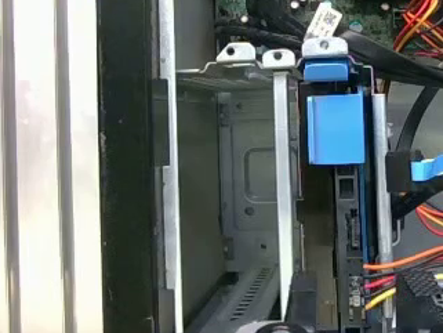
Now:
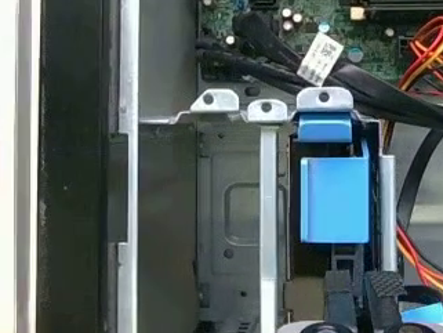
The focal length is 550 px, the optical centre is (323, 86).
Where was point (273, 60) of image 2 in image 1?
[283, 31]
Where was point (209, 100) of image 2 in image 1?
[230, 51]
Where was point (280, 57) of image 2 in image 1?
[289, 27]
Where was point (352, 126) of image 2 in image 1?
[348, 69]
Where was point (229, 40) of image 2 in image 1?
[244, 19]
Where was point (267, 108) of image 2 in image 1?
[278, 56]
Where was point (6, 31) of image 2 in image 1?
[45, 21]
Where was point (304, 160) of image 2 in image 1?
[309, 98]
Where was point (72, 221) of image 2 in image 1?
[126, 148]
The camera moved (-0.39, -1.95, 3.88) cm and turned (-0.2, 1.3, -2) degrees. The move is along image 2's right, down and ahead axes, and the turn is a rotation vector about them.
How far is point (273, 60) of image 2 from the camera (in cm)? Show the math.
Same point in image 1: (283, 31)
Lens distortion: small
Corrected for the turn = (283, 31) rotated by (0.2, -1.3, 2) degrees = (272, 27)
Shift in y = 27 − 60 = -33 px
Pixels from centre = 27 − 86 = -59 px
Depth = (focal length × move down − pixels from centre × move ahead) ÷ shift = (550 × (-1.95) − (-59) × 3.88) ÷ (-33) = (-1072.5 − (-228.92)) ÷ (-33) = -843.58 ÷ (-33) = 25.6 cm
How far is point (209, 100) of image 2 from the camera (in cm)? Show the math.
Same point in image 1: (230, 51)
Lens distortion: small
Corrected for the turn = (230, 51) rotated by (0.2, -1.3, 2) degrees = (218, 45)
Shift in y = 45 − 100 = -55 px
Pixels from centre = 45 − 86 = -41 px
Depth = (focal length × move down − pixels from centre × move ahead) ÷ shift = (550 × (-1.95) − (-41) × 3.88) ÷ (-55) = (-1072.5 − (-159.08)) ÷ (-55) = -913.42 ÷ (-55) = 16.6 cm
